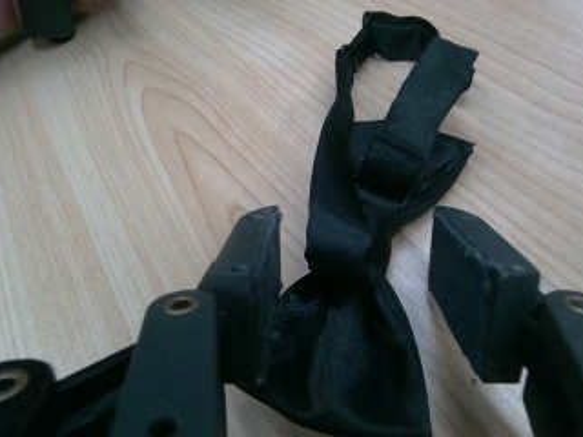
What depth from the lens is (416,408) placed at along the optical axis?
0.244ft

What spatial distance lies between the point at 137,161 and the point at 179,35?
8.6 cm

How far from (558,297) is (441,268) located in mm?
26

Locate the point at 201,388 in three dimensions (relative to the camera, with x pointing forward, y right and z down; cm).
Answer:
(5.2, -1.1, 2.2)

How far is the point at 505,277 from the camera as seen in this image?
0.065 meters

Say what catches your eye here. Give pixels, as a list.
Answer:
- bow tie (368, 182)

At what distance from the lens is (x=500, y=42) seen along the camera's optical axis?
0.509ft

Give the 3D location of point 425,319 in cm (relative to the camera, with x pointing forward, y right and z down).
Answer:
(10.2, 3.5, 2.7)

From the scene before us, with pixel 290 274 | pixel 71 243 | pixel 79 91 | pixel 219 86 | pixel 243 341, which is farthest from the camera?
pixel 79 91

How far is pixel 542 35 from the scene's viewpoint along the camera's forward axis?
5.99 inches

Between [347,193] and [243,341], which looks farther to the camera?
[347,193]

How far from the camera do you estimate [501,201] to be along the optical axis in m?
0.116

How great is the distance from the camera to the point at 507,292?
0.217 feet

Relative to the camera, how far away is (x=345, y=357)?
81 mm

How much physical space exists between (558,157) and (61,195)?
0.592ft

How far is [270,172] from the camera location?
144mm

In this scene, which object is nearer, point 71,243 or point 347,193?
point 347,193

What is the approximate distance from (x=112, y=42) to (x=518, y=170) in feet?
0.692
